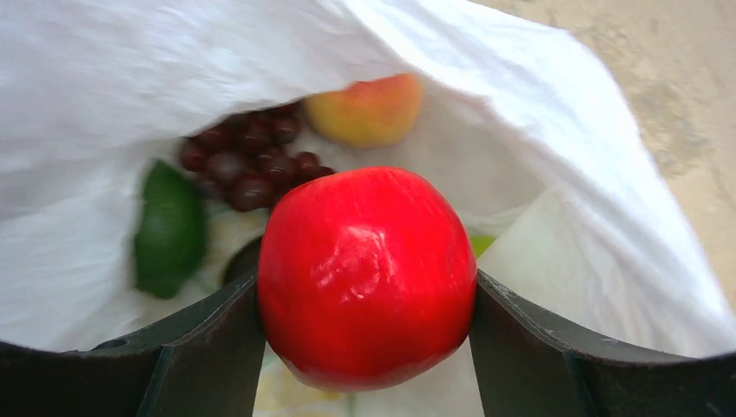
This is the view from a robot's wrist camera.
To keep the peach from colliding with the green fruit at x=169, y=229, which sideways direction in the image should it not be moved, left or right?
a: right
b: left
Answer: b
Consider two statements: the peach is to the right of the green fruit at x=169, y=229, and the peach is to the left of the green fruit at x=169, y=229. Which statement holds, the first claim or the second claim?
a: the first claim
b: the second claim
Answer: a
Suppose a person claims the red fruit at x=367, y=274 is farther from the lens than the peach. Is that person right or wrong?
a: wrong
b: right
Answer: a
If a function returns true when its first argument is nearer the camera, does `check(the red fruit at x=367, y=274, the peach)` return true?
a: yes
b: no
Answer: a
